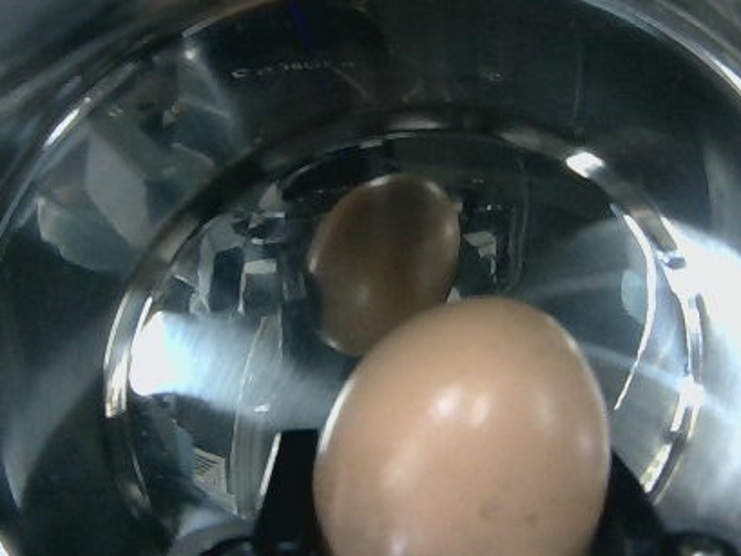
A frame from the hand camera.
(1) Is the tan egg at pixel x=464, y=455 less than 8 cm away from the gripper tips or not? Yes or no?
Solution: Yes
